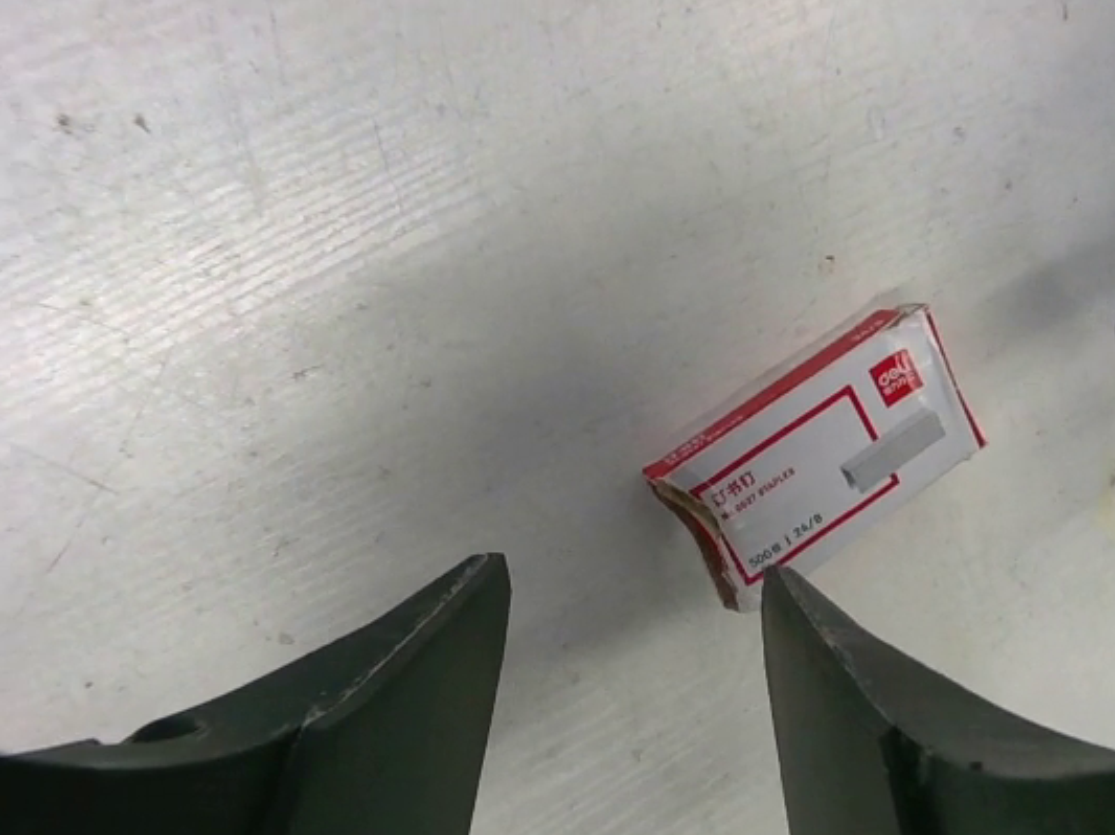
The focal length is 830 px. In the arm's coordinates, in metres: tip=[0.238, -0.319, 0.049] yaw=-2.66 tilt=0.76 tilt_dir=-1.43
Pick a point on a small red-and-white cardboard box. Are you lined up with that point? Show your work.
Small red-and-white cardboard box: pixel (852, 425)
Going straight down, the gripper lands at: (593, 540)
Offset right in the image: about 0.055 m
Offset up in the image: about 0.025 m
Image right, in the arm's axes = (cos(yaw), sin(yaw)) = (cos(-2.66), sin(-2.66)) = (-0.886, -0.463)
Image up, in the arm's axes = (-sin(yaw), cos(yaw)) = (0.463, -0.886)
Move = offset right * image right + offset up * image up = 0.055 * (-0.886, -0.463) + 0.025 * (0.463, -0.886) = (-0.037, -0.048) m
Goal = tip + move = (0.238, -0.319) + (-0.037, -0.048) = (0.201, -0.367) m
Distance to move = sqrt((-0.037)^2 + (-0.048)^2) = 0.061 m
Lined up (within 0.02 m)? 0.061 >= 0.02, so no
